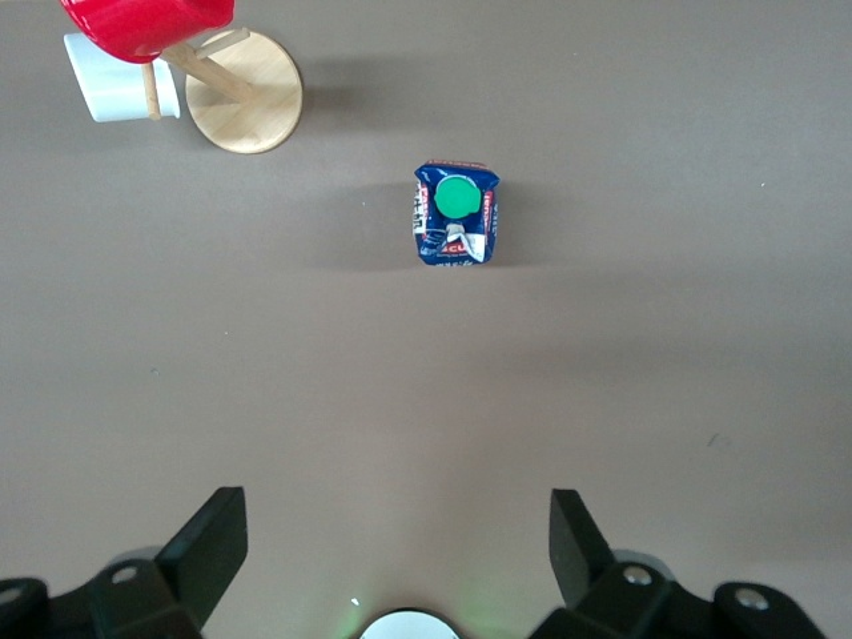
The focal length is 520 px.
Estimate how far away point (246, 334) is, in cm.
62.3
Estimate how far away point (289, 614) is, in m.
0.709
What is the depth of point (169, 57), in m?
0.397
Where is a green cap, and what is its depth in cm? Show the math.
Pixel: (457, 193)
Edges: (435, 197), (481, 197)
Span in pixels = 481 − 435 = 46 px
True span ≈ 3.5 cm
Depth = focal length × true span ÷ span in pixels = 520 × 3.5 ÷ 46 = 39.6 cm
